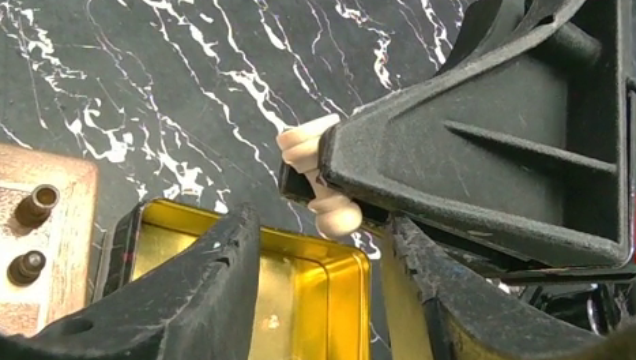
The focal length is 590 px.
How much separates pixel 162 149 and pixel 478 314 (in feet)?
1.163

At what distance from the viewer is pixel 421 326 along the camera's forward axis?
0.289ft

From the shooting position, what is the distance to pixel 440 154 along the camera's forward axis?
0.462 ft

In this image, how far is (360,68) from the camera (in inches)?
22.09

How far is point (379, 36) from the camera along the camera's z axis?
595mm

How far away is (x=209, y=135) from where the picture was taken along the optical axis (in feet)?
1.428

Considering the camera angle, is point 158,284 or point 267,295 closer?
point 158,284

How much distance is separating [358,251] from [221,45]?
19.6 cm

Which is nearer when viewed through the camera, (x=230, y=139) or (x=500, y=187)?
(x=500, y=187)

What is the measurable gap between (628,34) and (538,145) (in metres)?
0.047

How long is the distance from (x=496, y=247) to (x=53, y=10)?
0.354 m

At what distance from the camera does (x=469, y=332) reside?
71mm

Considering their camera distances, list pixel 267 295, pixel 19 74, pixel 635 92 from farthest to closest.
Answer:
pixel 267 295, pixel 19 74, pixel 635 92

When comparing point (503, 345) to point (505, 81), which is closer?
point (503, 345)

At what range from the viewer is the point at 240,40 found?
0.482 meters

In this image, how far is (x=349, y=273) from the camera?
42.9 centimetres

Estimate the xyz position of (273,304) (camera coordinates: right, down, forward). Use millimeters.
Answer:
(-31, 87, 419)

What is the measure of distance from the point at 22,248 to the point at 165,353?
0.932 ft

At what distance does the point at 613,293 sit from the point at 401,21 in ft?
1.108

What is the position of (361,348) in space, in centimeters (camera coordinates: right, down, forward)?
(2.9, 11.1, 39.7)

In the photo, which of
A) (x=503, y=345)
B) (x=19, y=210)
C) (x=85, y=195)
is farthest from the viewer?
(x=85, y=195)

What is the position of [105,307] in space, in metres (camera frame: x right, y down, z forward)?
(-0.030, 0.018, 0.085)

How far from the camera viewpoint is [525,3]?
0.652ft
